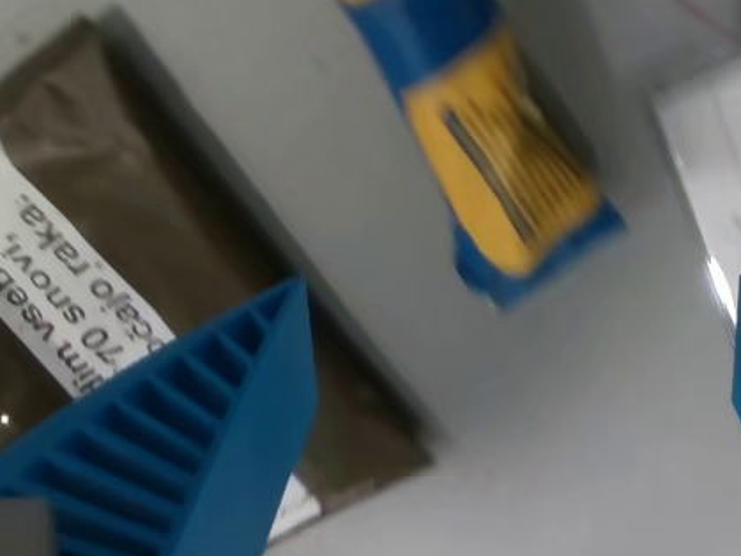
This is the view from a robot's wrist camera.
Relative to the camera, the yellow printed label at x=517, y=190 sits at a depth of 24.1 centimeters.
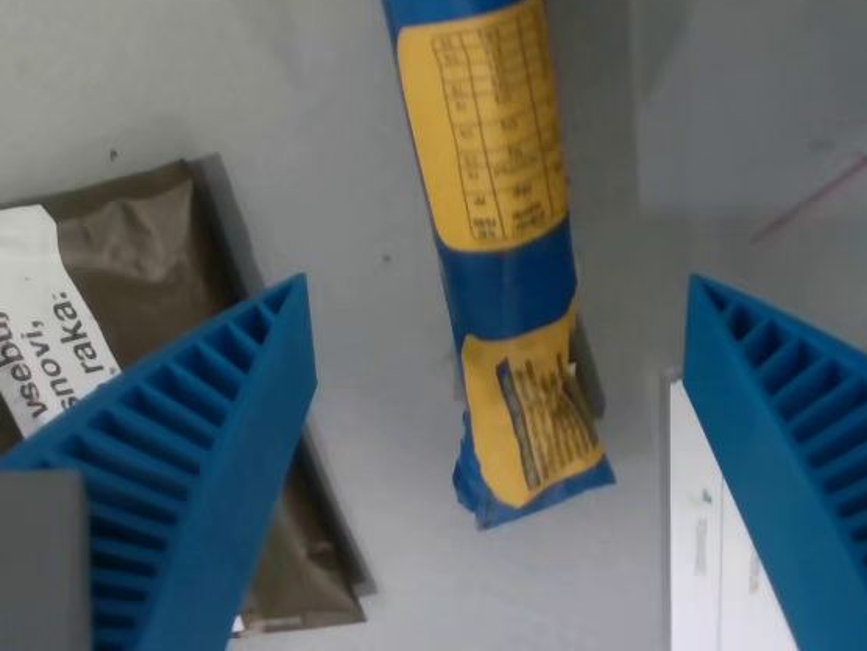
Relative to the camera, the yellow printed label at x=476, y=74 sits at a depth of 18.7 centimeters.
